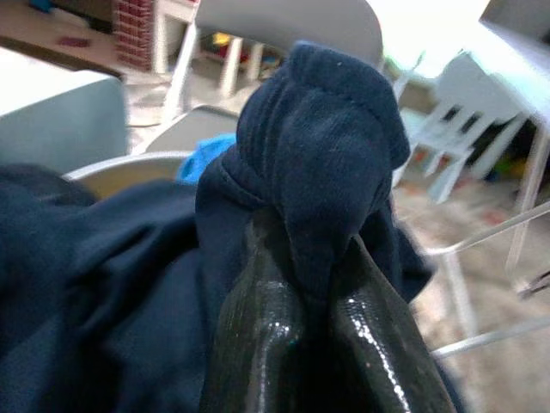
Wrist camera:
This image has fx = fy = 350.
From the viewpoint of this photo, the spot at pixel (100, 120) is 14.2 in away.
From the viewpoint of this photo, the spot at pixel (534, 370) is 38.9 in away.
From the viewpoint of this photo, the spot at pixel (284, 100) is 2.9 in away.
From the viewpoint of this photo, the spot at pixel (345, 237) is 2.6 in away.
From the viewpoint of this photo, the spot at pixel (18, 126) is 10.8 in away.
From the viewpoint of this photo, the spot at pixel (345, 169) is 2.5 in away.
